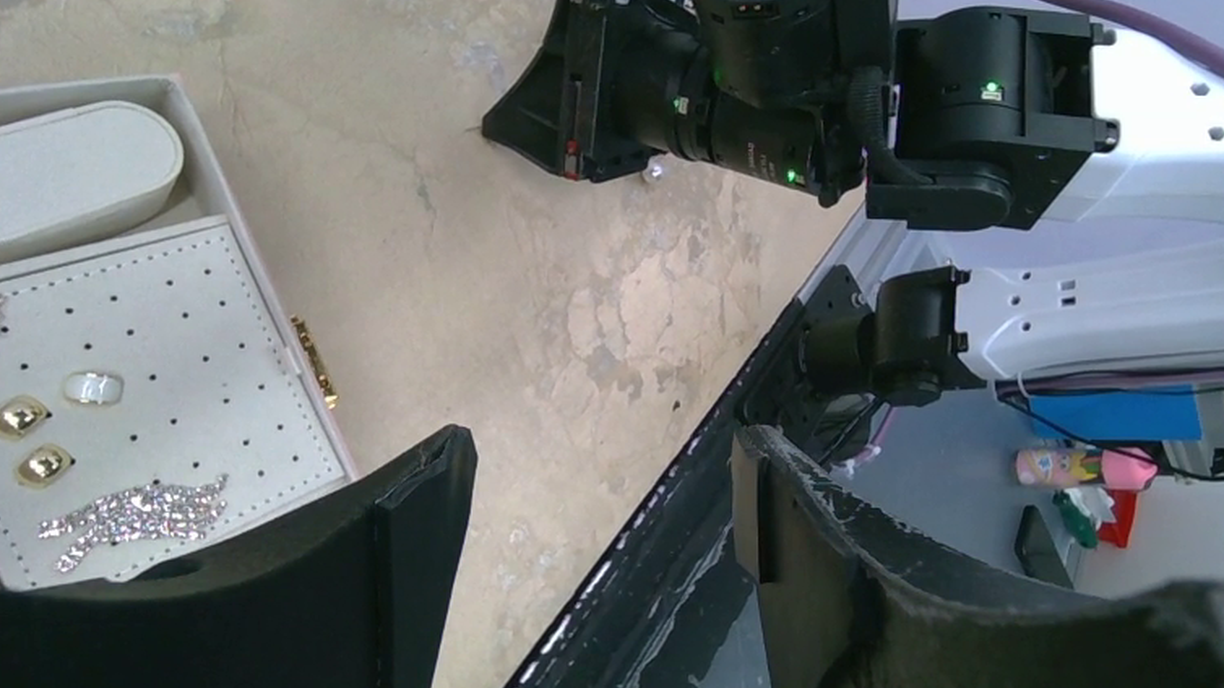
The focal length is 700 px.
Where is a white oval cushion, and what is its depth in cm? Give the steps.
Location: (62, 177)
Edges: (46, 116), (76, 244)
Size in pixels = √((76 - 46)² + (244 - 116)²) = 131 px
Actual size ≈ 4.0 cm
Distance from the camera = focal length × actual size / size in pixels = 700 × 4.0 / 131 = 21.4 cm
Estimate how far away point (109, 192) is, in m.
0.223
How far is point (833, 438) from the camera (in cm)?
58.4
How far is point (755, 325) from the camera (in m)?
0.557
